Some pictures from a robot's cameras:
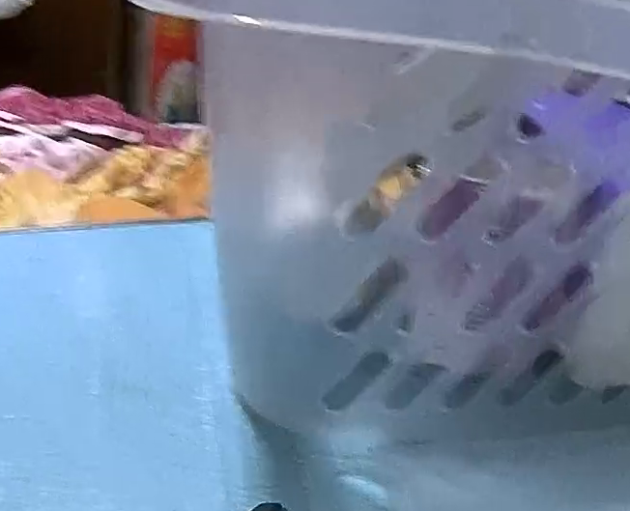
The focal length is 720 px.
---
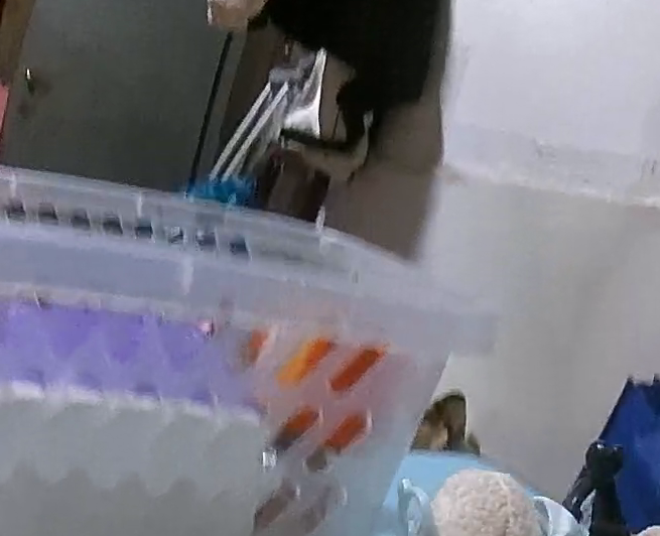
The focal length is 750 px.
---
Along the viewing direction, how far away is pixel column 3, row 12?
It's about 2.448 m away.
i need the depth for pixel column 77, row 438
Around 0.208 m.
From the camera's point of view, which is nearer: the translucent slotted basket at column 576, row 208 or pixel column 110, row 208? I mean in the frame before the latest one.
The translucent slotted basket at column 576, row 208, I think.
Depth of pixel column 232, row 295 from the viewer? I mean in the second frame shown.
It's about 0.195 m away.
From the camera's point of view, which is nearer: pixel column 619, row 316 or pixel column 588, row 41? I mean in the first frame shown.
Pixel column 588, row 41, by the look of it.
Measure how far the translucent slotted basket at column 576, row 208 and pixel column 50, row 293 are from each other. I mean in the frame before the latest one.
Somewhere around 0.192 m.
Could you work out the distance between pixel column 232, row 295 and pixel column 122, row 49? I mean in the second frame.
My estimate is 2.621 m.
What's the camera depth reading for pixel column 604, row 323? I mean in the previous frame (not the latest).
Estimated at 0.189 m.
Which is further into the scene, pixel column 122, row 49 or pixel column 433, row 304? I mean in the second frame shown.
It would be pixel column 122, row 49.
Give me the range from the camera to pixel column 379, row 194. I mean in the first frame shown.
About 0.161 m.
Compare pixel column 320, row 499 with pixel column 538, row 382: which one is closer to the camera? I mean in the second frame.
Pixel column 320, row 499, it seems.
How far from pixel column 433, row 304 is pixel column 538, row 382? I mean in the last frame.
Straight line: 0.893 m.
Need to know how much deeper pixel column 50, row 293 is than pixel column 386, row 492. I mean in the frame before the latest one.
Pixel column 50, row 293 is farther by 0.079 m.
